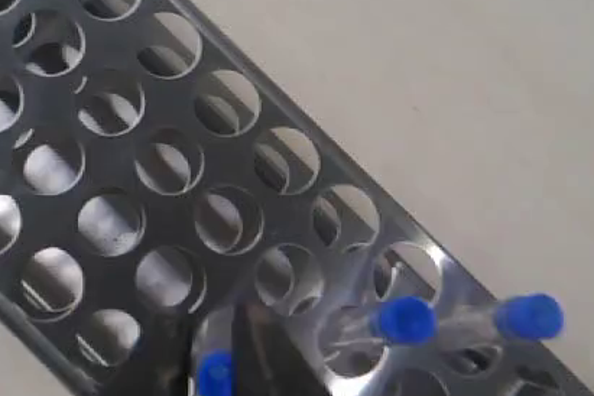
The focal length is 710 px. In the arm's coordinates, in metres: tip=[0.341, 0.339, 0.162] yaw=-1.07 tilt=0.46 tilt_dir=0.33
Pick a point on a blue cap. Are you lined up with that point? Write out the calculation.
Blue cap: pixel (403, 321)
Spot straight below the gripper: (172, 285)
Offset right in the image ≈ 0.055 m
Offset up in the image ≈ 0.000 m
Image right, in the arm's axes = (cos(yaw), sin(yaw)) = (cos(-1.07), sin(-1.07)) = (0.480, -0.877)
Image up, in the arm's axes = (-sin(yaw), cos(yaw)) = (0.877, 0.480)
Move = offset right · image right + offset up · image up = 0.055 · (0.480, -0.877) + 0.000 · (0.877, 0.480) = (0.026, -0.048) m
Target = tip + move = (0.341, 0.339) + (0.026, -0.048) = (0.367, 0.291) m
Distance to move = √(0.026² + (-0.048)²) = 0.055 m
Lined up (within 0.02 m)? 0.055 ≥ 0.02, so no
